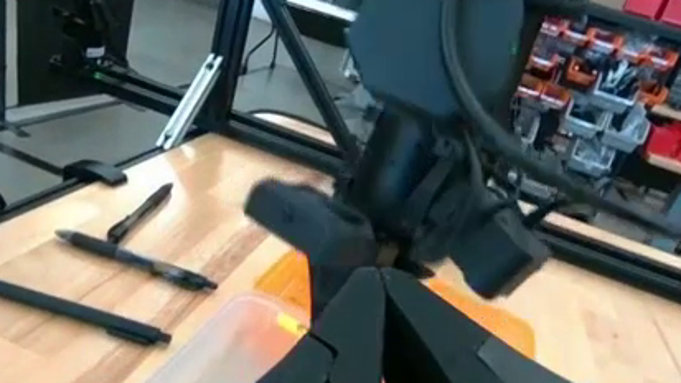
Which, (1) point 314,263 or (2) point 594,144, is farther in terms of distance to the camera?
(2) point 594,144

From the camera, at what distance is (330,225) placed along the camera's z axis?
223mm

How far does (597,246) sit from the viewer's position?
0.725m

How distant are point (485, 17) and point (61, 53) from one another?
776mm

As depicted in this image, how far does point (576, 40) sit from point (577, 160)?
1.544 feet

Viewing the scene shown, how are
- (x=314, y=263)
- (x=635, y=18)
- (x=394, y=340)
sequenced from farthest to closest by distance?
(x=635, y=18) > (x=314, y=263) > (x=394, y=340)

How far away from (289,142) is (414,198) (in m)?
0.505

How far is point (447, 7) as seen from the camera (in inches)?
7.74

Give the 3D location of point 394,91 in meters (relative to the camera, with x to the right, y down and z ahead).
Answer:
(0.020, -0.038, 0.204)

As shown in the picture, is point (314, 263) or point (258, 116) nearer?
point (314, 263)

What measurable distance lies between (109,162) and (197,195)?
106 mm

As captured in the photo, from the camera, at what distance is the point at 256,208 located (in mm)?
242

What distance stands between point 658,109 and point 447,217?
2.304 m

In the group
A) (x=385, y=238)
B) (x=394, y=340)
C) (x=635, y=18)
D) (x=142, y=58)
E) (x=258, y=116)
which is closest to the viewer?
(x=394, y=340)

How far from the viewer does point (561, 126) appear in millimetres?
2140

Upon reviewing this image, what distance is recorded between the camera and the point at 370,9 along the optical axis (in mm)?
207

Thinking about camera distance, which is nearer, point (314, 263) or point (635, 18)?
point (314, 263)

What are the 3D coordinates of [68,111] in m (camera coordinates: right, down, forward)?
(-1.452, -0.426, 2.802)

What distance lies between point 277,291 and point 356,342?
39.0 centimetres

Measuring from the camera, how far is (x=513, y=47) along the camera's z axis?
196 mm

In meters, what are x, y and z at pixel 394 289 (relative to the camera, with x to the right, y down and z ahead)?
(0.009, 0.017, 0.093)

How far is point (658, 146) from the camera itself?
83.21 inches

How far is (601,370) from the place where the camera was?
18.89 inches
